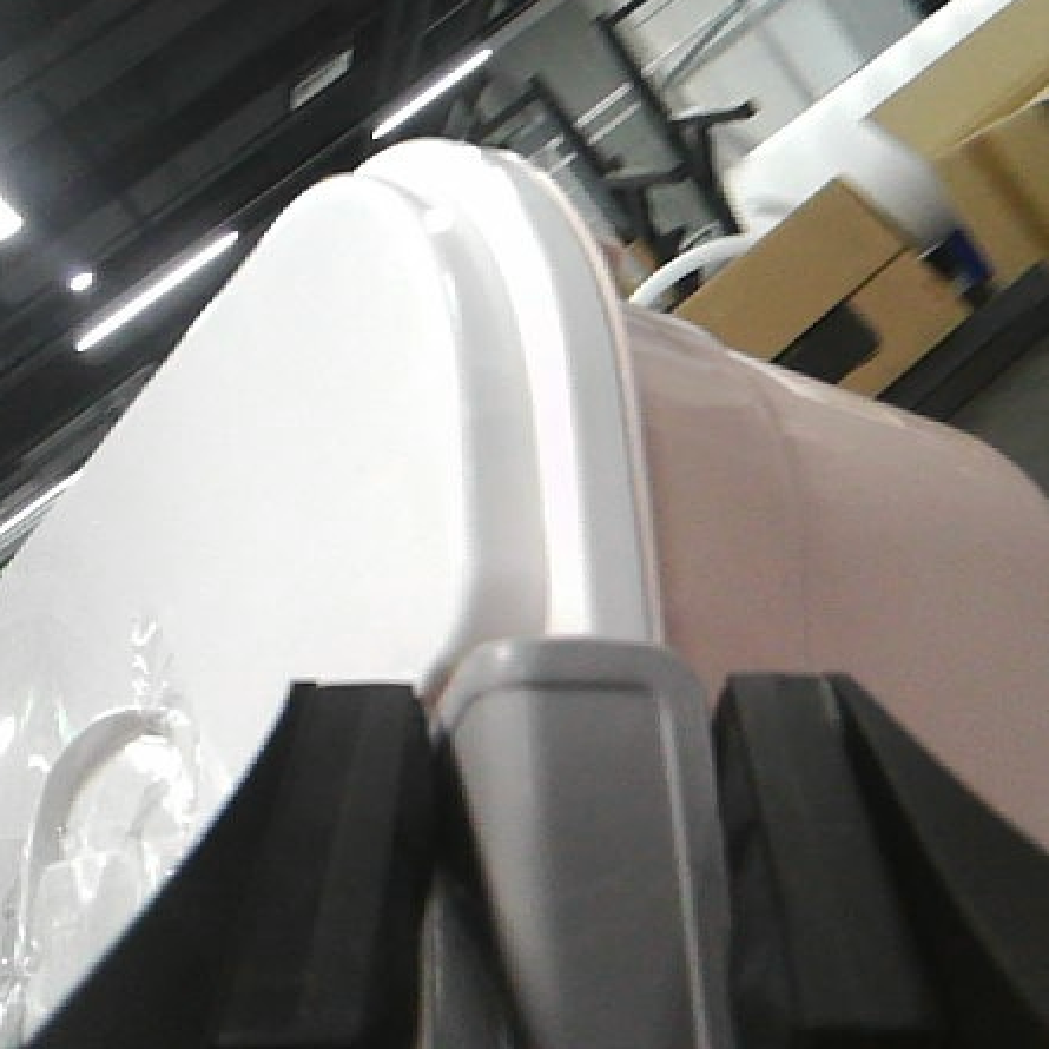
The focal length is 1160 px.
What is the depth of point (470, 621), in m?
0.117
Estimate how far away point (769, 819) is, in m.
0.086
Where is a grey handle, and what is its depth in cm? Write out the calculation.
Pixel: (571, 863)
Endpoints: (477, 861), (719, 834)
Size in pixels = √((719 − 477)² + (861 − 834)²) = 244 px
True size ≈ 2.1 cm
Depth = focal length × true size / size in pixels = 1160 × 2.1 / 244 = 10.0 cm
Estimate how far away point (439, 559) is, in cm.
12.2
